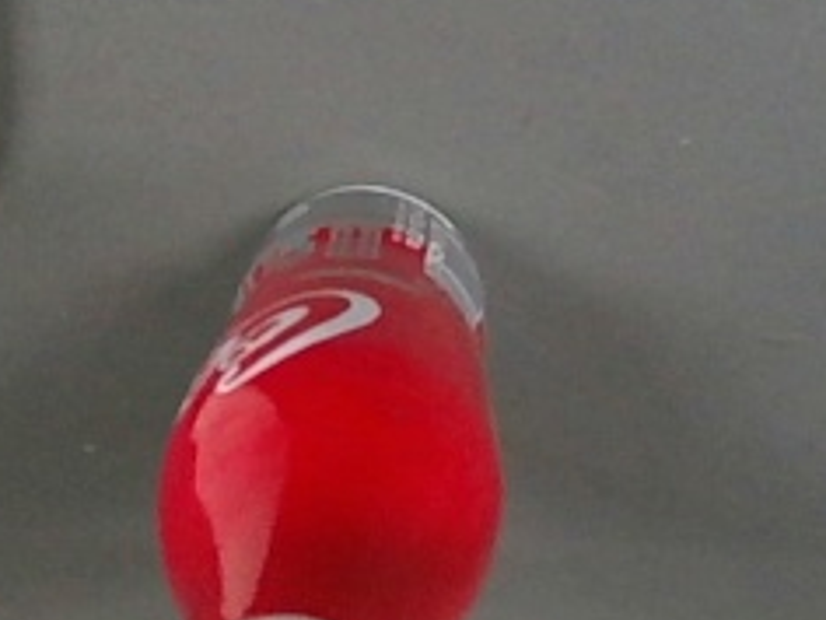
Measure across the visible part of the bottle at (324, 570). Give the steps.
Real size ≈ 4.2 cm
Edges: (167, 564), (485, 577)
Size in the image = √((485 − 167)² + (577 − 564)²) = 318 px
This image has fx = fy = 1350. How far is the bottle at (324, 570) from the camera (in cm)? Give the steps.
Depth = focal length × real size / size in the image = 1350 × 4.2 / 318 = 17.8 cm
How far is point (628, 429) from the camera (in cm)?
30.8
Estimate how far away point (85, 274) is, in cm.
30.3
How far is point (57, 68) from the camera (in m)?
0.29
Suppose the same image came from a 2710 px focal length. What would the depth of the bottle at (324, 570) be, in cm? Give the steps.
Depth = focal length × real size / size in the image = 2710 × 4.2 / 318 = 35.8 cm
